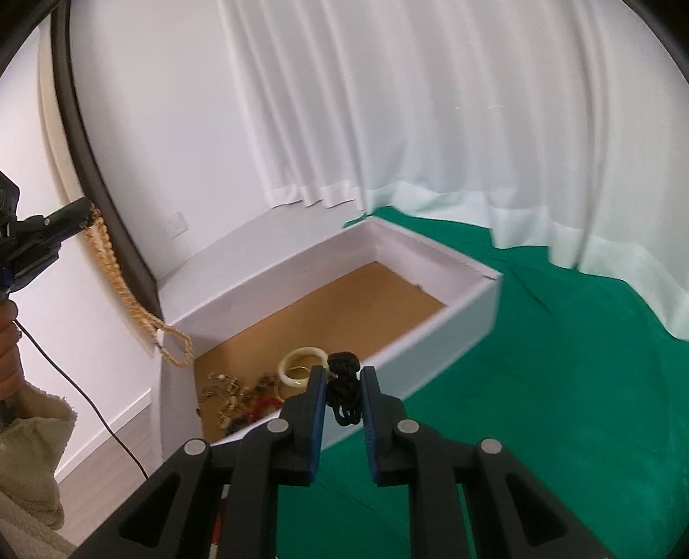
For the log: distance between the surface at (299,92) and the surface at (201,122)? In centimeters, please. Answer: 41.7 cm
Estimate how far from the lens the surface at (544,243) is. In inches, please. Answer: 18.3 in
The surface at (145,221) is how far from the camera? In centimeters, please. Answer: 83.7 cm
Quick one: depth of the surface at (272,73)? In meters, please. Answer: 0.715 m
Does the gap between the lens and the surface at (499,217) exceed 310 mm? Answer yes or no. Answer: yes
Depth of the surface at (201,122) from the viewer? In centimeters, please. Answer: 82.0 cm
